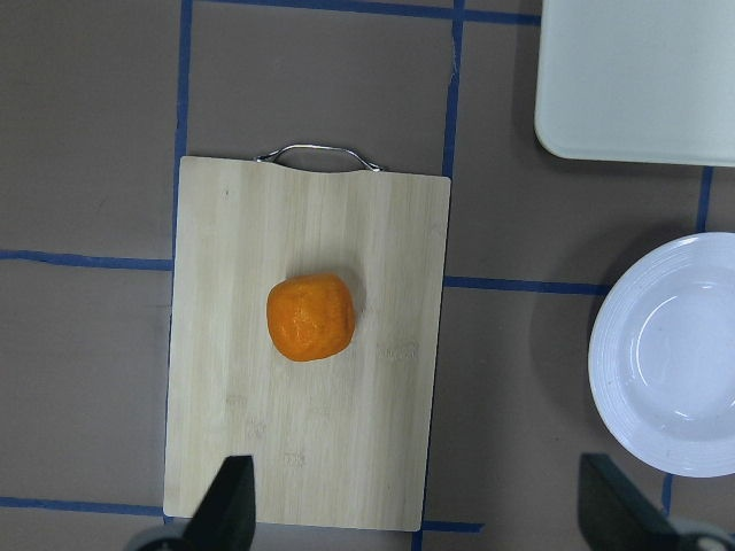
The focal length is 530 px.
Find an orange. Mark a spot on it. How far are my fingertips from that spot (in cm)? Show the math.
Where the fingertips would meet: at (411, 467), depth ≈ 16.0 cm
Orange: at (311, 318), depth ≈ 41.6 cm
Forward = object depth − fingertip depth = 41.6 − 16.0 = 25.6 cm
Right of the fingertips ≈ -5.9 cm
Down from the fingertips ≈ -2.4 cm
Distance = √(forward² + right² + down²) = √(25.6² + (-5.9)² + (-2.4)²) = 26.4 cm
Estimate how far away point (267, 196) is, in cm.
47.9
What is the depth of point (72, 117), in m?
0.476
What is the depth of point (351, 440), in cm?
49.6
